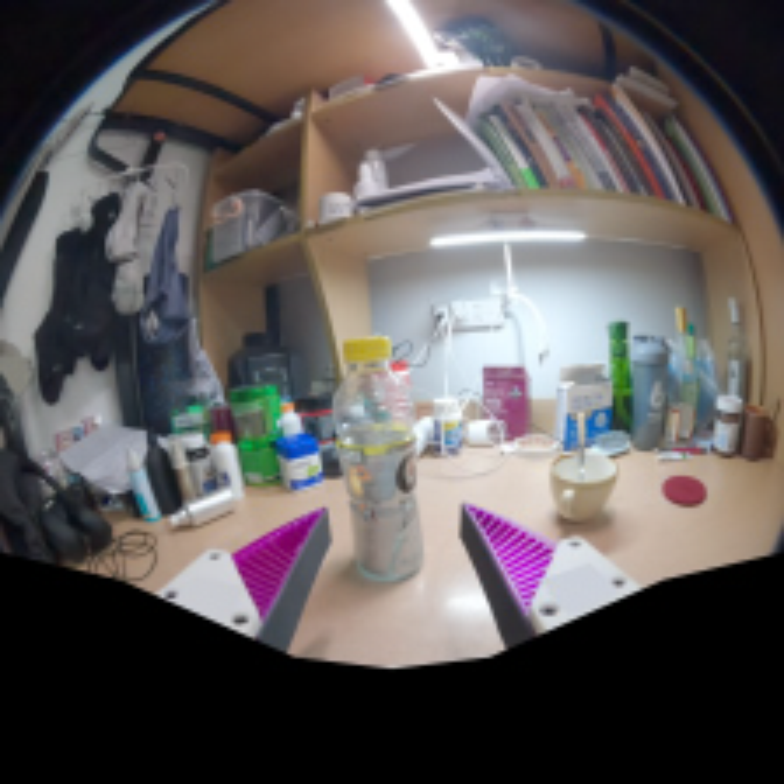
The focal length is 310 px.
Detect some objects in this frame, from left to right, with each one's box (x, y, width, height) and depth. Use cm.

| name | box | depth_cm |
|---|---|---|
| plastic bottle | [168, 486, 70, 42] | 35.8 |
| plastic bottle | [210, 430, 35, 70] | 43.3 |
| plastic bottle | [332, 336, 92, 245] | 23.5 |
| magenta box | [483, 364, 45, 74] | 63.1 |
| book | [486, 112, 53, 77] | 41.0 |
| beige ceramic cup | [550, 452, 70, 70] | 28.3 |
| plastic bottle | [609, 322, 25, 112] | 51.4 |
| gray shaker bottle | [630, 336, 38, 116] | 41.4 |

